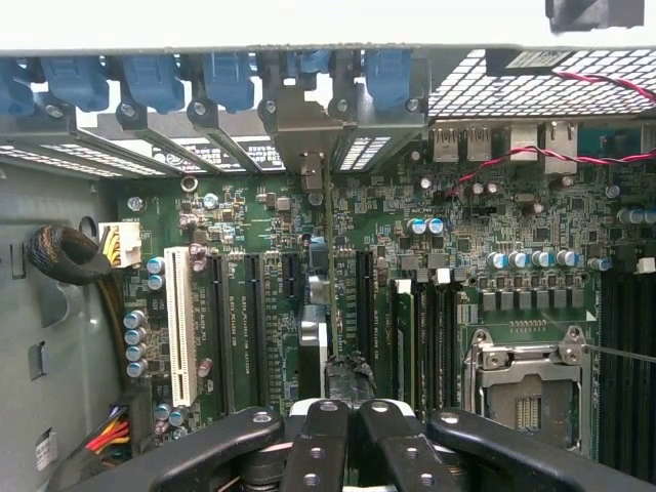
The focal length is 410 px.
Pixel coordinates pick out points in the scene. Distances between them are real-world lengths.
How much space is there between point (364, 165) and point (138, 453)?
0.620 feet

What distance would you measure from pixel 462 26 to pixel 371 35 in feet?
0.057

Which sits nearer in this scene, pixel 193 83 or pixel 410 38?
pixel 410 38

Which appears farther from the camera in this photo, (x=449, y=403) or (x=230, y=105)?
(x=449, y=403)

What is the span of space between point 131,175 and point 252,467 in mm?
170

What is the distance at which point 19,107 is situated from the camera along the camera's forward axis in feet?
0.352

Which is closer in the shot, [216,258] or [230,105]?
[230,105]

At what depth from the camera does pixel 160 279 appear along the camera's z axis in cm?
21.8

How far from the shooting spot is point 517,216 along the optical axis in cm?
23.0

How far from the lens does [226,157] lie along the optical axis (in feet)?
0.659

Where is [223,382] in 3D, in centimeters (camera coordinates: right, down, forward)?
(-5.8, 7.4, 22.5)

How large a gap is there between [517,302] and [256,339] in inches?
5.89

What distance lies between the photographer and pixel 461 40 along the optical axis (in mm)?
76

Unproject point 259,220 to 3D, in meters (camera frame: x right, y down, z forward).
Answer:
(-0.038, -0.017, 0.226)

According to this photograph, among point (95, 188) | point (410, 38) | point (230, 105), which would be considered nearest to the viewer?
point (410, 38)

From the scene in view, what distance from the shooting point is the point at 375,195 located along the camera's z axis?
22.7 cm

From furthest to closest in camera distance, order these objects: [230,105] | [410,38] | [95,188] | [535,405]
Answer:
[535,405] → [95,188] → [230,105] → [410,38]

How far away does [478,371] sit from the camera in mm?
231

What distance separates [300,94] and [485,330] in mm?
178

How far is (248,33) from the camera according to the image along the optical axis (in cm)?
7.4

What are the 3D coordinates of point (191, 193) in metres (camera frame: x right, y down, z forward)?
(-0.075, -0.032, 0.223)

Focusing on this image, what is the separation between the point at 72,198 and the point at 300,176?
11.4 cm

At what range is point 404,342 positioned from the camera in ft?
0.694
